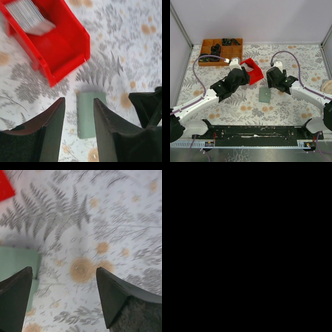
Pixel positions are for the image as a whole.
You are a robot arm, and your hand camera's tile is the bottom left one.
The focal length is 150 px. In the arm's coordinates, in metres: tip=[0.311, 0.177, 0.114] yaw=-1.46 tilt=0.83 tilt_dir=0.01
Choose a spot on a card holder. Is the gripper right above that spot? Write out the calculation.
Card holder: pixel (9, 264)
Where the gripper would land: (58, 259)
Gap right in the picture ≈ -0.082 m
Gap up in the picture ≈ -0.006 m
Picture right, in the arm's axes = (cos(yaw), sin(yaw)) = (cos(-1.46), sin(-1.46)) = (0.111, -0.994)
Picture up, in the arm's axes = (-sin(yaw), cos(yaw)) = (0.994, 0.111)
Move = gap right × picture right + gap up × picture up = -0.082 × (0.111, -0.994) + (-0.006) × (0.994, 0.111) = (-0.015, 0.081) m
Goal = tip + move = (0.311, 0.177) + (-0.015, 0.081) = (0.296, 0.258) m
Length of the move = √((-0.015)² + 0.081²) = 0.082 m
Lined up (within 0.02 m)? 0.082 ≥ 0.02, so no
